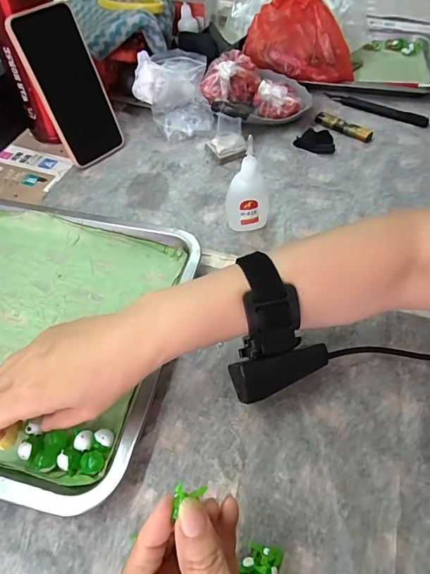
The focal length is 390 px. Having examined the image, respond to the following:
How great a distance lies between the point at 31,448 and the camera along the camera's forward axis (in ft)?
0.916

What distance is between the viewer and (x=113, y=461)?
0.893 ft

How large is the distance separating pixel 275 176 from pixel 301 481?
13.43 inches

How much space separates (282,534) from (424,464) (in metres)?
0.113

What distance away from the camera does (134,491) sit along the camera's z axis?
0.904ft

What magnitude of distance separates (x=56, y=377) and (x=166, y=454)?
10.4 cm

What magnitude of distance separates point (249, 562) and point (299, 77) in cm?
58.9

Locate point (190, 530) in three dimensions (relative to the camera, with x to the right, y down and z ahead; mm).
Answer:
(-11, 112, 181)

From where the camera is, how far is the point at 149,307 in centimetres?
26.0

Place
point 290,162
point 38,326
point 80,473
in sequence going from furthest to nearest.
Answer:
point 290,162 → point 38,326 → point 80,473

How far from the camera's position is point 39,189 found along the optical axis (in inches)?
18.60

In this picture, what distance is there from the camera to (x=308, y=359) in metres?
0.290

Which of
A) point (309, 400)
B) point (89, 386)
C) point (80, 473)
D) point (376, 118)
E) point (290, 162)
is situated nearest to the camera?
point (89, 386)

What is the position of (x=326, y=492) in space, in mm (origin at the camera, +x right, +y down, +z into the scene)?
(77, 142, 273)

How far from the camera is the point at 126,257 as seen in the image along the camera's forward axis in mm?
403

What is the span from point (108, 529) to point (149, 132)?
1.514ft

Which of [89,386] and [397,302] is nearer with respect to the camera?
[89,386]

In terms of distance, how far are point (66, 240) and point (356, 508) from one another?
354 millimetres

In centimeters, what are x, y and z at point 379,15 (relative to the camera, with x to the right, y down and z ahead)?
(32.2, -53.1, 77.0)

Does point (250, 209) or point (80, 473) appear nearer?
point (80, 473)

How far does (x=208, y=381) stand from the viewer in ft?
1.060

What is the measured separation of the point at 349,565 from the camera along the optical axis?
247 millimetres

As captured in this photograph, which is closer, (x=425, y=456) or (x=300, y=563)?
(x=300, y=563)
